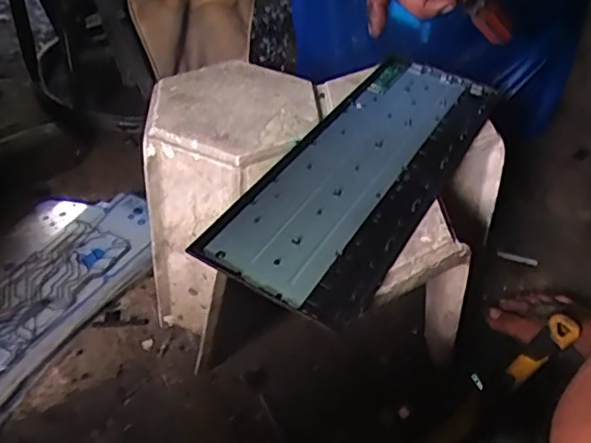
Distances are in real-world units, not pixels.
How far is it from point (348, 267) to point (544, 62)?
1.868ft

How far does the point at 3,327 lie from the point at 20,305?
0.04m

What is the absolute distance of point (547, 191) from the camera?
0.95 meters

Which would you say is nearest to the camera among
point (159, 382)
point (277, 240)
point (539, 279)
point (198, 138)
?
point (277, 240)

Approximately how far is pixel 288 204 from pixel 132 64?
55.4 cm

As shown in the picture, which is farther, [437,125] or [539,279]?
[539,279]

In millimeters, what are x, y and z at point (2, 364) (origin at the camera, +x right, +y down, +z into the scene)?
(-325, 159, 664)

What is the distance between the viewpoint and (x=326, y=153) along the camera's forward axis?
1.941ft

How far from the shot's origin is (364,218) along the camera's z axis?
53.2 cm

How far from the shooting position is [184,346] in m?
0.73

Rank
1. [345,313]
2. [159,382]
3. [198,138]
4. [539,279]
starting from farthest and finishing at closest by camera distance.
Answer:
[539,279] → [159,382] → [198,138] → [345,313]

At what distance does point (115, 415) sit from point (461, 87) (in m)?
0.54

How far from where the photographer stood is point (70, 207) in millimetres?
869

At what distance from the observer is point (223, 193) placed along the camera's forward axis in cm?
62.2

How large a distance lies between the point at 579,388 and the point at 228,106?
50.9 centimetres

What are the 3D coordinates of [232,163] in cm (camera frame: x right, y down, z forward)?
(-6.3, -5.8, 60.0)

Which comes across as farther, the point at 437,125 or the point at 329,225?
the point at 437,125

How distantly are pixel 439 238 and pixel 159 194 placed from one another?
0.988 ft

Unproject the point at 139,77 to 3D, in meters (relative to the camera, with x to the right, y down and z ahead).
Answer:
(-0.260, -0.241, 1.001)

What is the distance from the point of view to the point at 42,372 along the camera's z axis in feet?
2.22

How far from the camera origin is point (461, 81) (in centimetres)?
70.8

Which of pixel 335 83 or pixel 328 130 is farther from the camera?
pixel 335 83

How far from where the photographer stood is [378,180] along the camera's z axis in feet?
1.87
